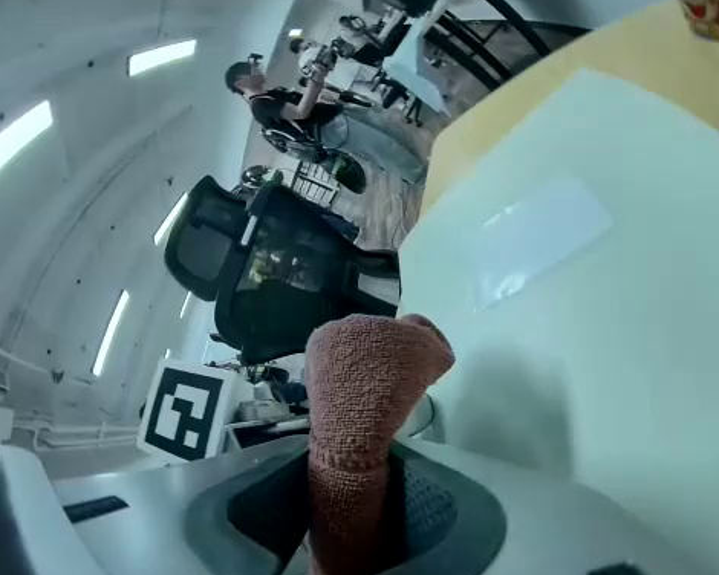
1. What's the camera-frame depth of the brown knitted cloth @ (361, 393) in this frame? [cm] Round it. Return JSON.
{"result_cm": 7}
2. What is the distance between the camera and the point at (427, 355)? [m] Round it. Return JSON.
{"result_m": 0.09}
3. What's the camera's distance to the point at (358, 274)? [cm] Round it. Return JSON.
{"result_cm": 75}
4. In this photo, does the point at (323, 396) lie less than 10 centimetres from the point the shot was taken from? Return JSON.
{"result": true}
